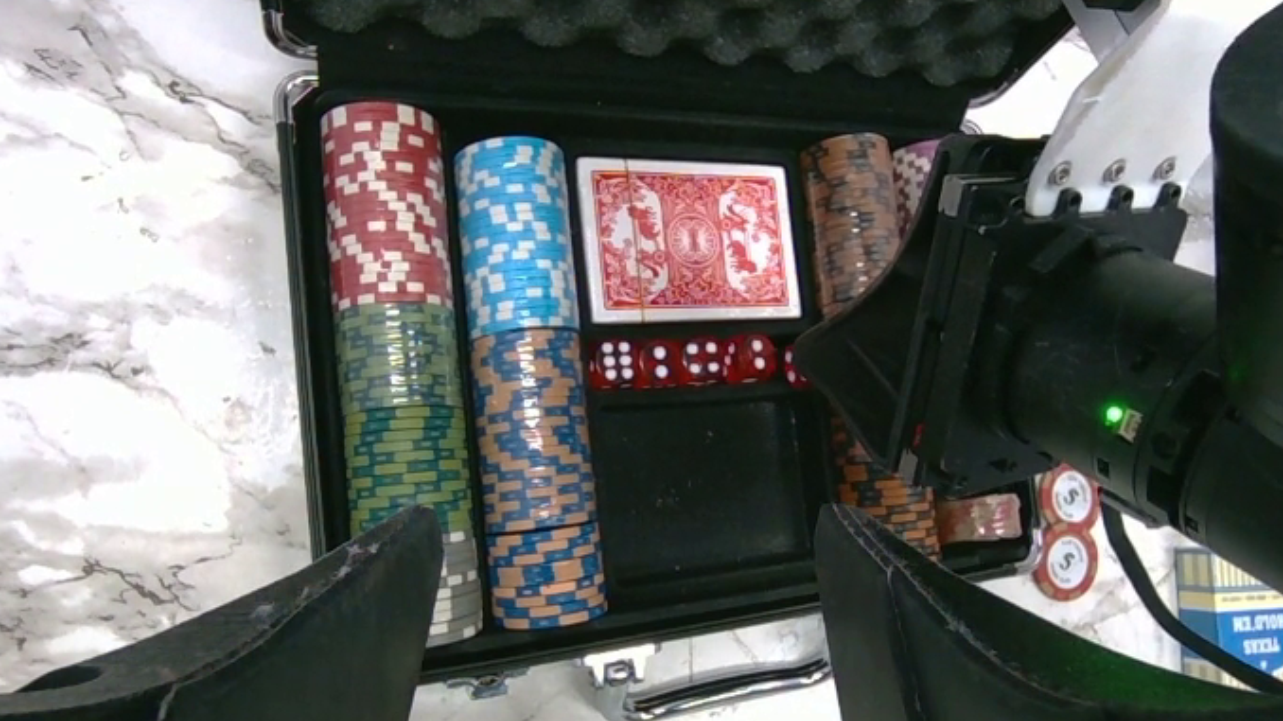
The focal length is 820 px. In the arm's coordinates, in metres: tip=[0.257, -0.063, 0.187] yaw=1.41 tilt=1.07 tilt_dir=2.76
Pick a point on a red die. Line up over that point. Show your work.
Red die: at (612, 352)
Spot straight below the gripper: (502, 534)
Offset right in the picture ≈ 0.041 m
Offset up in the picture ≈ 0.067 m
Picture right, in the arm's axes = (cos(yaw), sin(yaw)) = (cos(1.41), sin(1.41)) = (0.160, 0.987)
Picture up, in the arm's axes = (-sin(yaw), cos(yaw)) = (-0.987, 0.160)
Move = offset right * picture right + offset up * picture up = 0.041 * (0.160, 0.987) + 0.067 * (-0.987, 0.160) = (-0.060, 0.051) m
Target = tip + move = (0.257, -0.063) + (-0.060, 0.051) = (0.197, -0.012) m
Length of the move = sqrt((-0.060)^2 + 0.051^2) = 0.079 m
Lined up before moving (within 0.02 m)? 0.079 >= 0.02, so no
